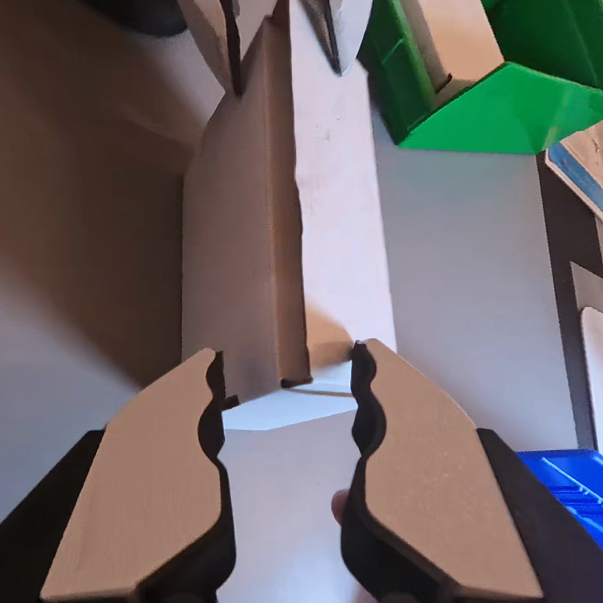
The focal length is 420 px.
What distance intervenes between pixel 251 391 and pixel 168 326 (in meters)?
0.099

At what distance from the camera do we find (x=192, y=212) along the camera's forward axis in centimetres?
23.4

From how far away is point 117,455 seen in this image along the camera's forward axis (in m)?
0.080

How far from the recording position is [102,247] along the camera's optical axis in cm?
22.4

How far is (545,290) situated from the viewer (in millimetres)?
476

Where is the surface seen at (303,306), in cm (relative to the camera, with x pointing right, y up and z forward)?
(0.0, -0.3, 14.0)

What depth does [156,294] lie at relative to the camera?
0.755 feet

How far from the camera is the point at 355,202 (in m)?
0.170

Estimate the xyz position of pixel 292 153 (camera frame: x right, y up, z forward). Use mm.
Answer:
(-4, 51, 165)

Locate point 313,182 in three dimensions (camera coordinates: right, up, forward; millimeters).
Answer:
(4, 41, 161)

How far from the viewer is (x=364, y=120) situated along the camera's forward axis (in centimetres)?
18.9

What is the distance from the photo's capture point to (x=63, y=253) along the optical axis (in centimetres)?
21.2

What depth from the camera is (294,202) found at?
15.8 centimetres
